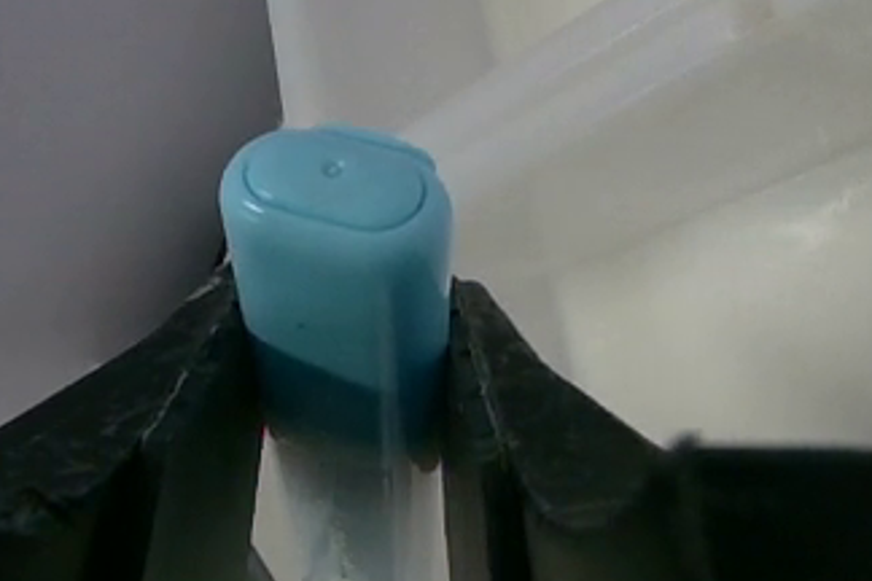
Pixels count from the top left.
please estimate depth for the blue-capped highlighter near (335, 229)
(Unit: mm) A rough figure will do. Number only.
109
